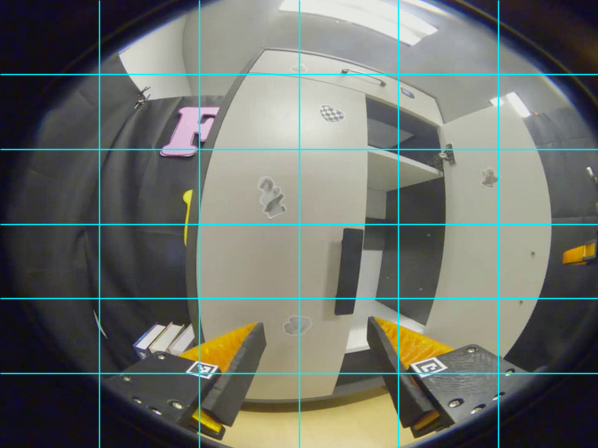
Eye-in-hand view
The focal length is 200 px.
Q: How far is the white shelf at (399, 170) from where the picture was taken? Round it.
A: 44 cm
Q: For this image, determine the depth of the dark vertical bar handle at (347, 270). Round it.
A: 30 cm
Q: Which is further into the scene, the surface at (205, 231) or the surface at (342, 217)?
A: the surface at (342, 217)
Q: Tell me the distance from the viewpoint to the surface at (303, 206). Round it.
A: 33 cm
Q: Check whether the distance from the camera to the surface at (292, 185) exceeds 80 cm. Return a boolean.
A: false
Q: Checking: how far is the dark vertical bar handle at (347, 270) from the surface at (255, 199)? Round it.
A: 20 cm
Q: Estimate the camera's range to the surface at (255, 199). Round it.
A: 31 cm
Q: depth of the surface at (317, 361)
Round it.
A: 32 cm
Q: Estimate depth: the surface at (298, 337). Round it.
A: 32 cm
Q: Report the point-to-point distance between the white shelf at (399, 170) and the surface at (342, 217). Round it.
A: 25 cm
